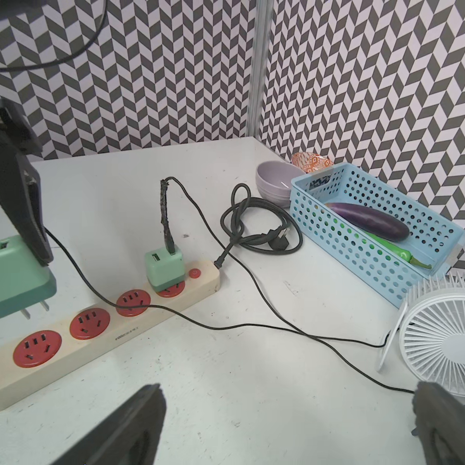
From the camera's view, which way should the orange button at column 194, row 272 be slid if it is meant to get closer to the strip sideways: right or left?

Left

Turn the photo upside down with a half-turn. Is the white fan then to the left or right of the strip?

Left

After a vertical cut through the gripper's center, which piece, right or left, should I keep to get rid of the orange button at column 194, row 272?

Right

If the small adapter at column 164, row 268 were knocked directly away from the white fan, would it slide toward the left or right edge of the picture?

Left

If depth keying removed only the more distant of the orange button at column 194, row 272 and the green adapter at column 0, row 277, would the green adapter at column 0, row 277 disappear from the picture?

No

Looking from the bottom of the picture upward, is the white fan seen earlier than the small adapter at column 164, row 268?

Yes

